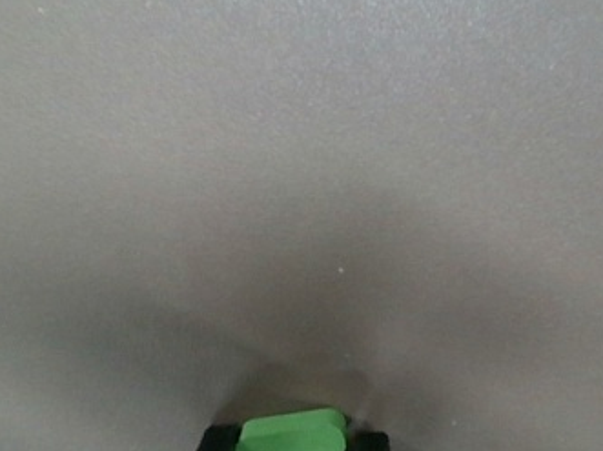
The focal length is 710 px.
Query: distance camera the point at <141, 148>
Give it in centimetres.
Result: I'd say 14.7 cm.
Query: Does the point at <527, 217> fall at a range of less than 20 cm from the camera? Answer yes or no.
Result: Yes.
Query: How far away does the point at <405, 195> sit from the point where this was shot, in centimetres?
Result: Maybe 14.9 cm.
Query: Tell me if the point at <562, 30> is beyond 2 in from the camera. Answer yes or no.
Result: Yes.
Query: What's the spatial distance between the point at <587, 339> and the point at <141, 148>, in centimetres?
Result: Approximately 10.6 cm.
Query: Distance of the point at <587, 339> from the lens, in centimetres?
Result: The camera is 15.5 cm from the point at <587, 339>.
